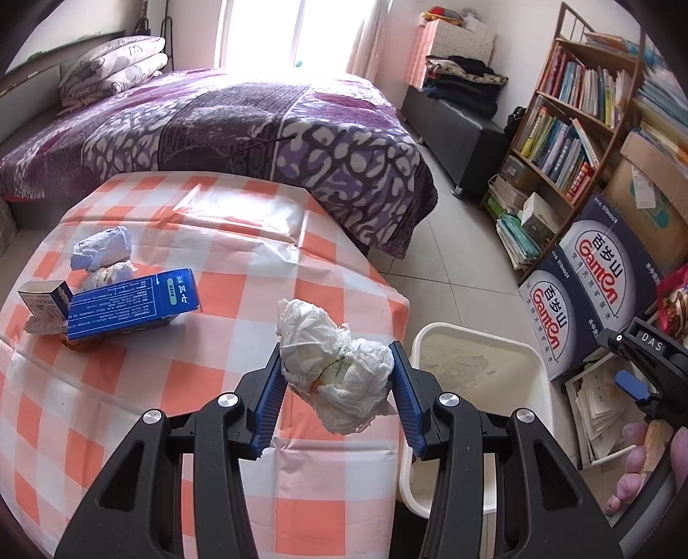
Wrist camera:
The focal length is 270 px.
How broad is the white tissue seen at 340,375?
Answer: 1.7 inches
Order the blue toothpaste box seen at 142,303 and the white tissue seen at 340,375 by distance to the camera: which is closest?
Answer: the white tissue
